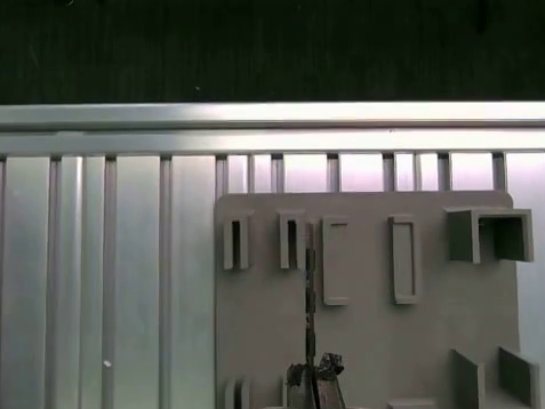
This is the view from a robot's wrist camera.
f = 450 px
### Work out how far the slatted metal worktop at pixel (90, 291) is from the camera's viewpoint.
31.9 cm.

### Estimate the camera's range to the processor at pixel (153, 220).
Processor not visible.

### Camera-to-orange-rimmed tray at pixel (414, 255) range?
Not in view.

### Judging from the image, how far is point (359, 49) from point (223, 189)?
93.0 cm.

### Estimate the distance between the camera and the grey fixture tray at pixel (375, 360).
30.8 cm.

